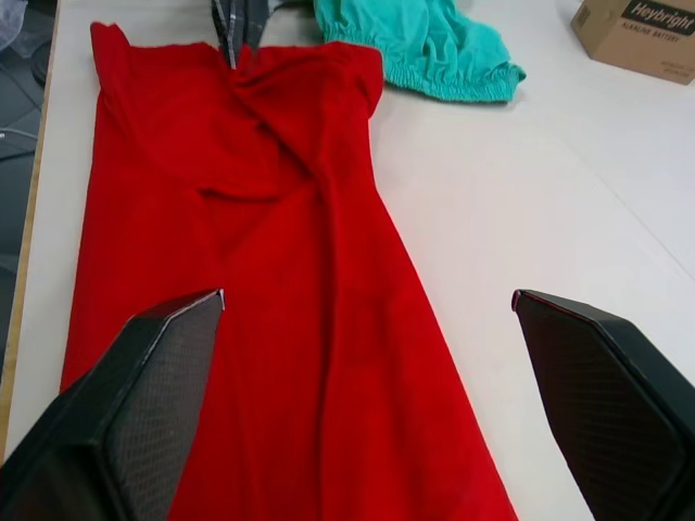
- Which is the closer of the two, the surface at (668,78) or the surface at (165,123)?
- the surface at (165,123)
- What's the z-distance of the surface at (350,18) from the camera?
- 36.2 centimeters
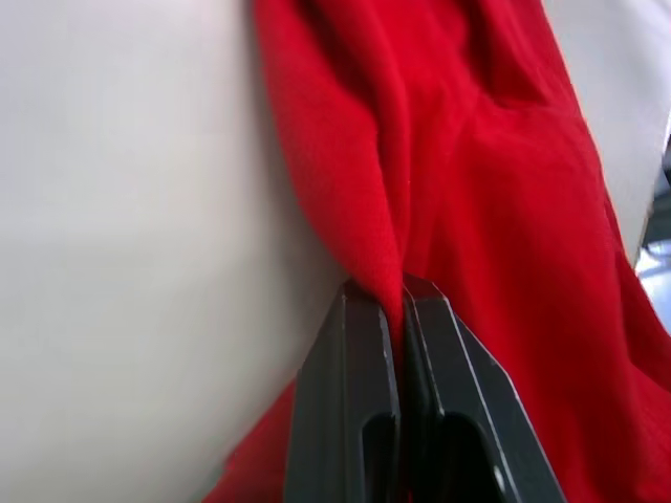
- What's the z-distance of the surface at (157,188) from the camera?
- 8.8 centimeters
